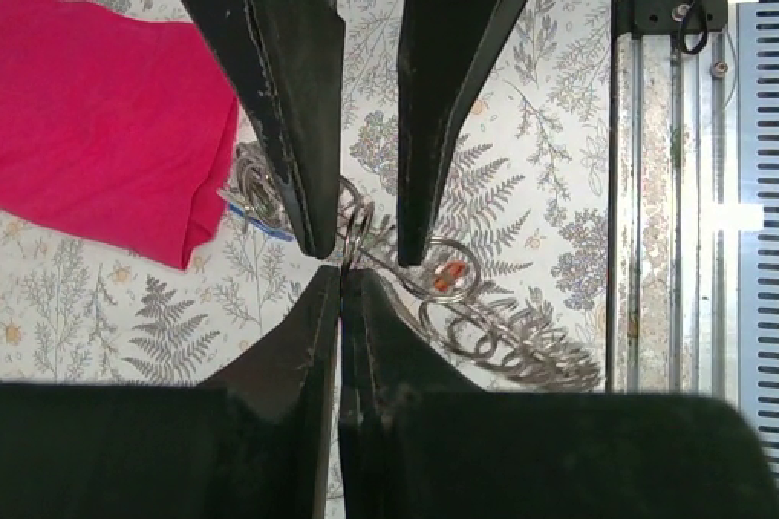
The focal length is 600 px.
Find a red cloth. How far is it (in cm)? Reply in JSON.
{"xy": [92, 130], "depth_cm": 56.6}
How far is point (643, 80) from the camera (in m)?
0.480
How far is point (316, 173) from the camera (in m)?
0.122
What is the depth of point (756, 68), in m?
0.463
